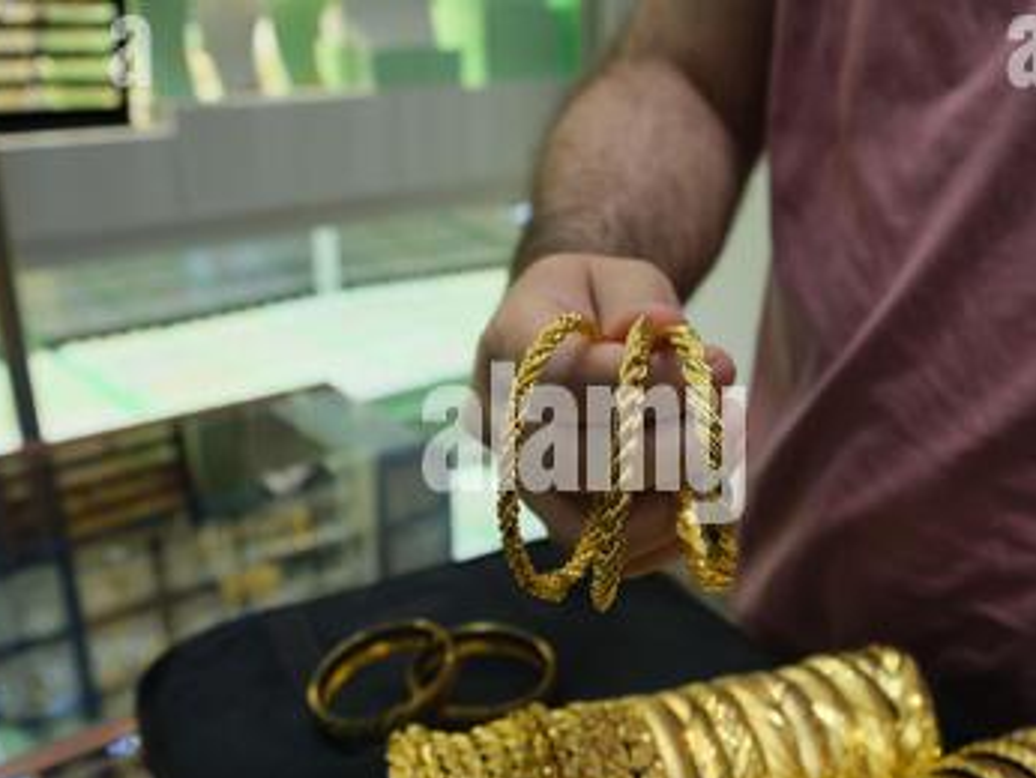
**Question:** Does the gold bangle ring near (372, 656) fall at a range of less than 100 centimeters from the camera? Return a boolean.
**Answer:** true

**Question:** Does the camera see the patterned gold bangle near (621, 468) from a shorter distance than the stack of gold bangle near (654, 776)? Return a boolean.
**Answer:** true

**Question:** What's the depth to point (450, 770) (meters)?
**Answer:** 0.514

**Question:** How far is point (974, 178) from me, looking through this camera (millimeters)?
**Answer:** 472

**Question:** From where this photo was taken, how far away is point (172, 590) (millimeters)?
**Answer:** 751

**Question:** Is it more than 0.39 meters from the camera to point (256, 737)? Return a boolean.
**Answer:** true

